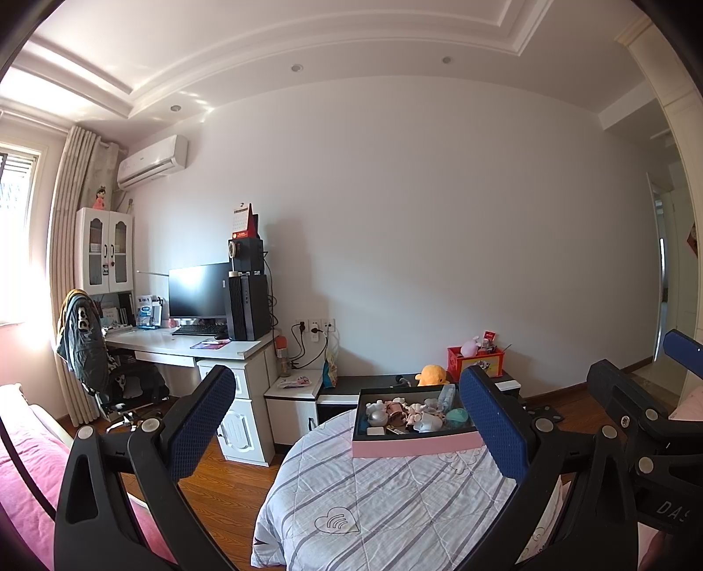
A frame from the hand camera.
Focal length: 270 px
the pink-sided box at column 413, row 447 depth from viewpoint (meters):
0.47
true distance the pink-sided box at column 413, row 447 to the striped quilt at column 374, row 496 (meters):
0.15
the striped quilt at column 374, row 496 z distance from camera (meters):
0.36
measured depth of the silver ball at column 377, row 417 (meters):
0.59
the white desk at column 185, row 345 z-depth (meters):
1.36
